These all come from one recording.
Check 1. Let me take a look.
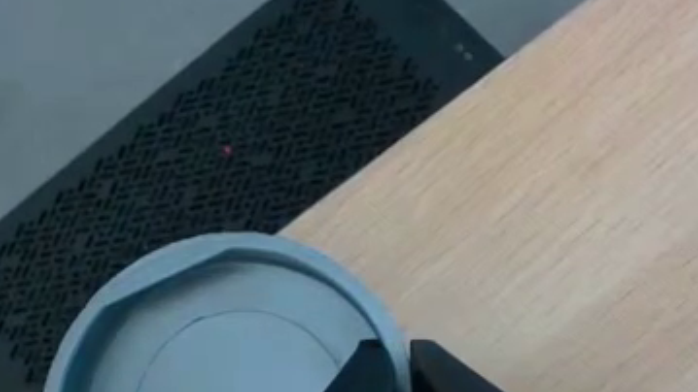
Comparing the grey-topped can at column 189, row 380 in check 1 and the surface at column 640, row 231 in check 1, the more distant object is the surface at column 640, row 231 in check 1.
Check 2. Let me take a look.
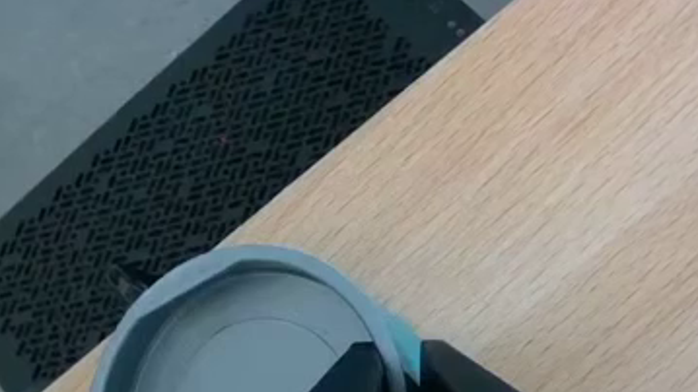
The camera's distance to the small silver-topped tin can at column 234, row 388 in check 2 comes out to 0.113 meters.
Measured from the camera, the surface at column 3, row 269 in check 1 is 0.609 meters away.
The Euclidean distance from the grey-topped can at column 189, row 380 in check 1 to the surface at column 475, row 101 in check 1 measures 0.097 meters.
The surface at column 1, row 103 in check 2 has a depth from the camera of 1.234 meters.
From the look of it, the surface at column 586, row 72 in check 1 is 0.160 meters from the camera.
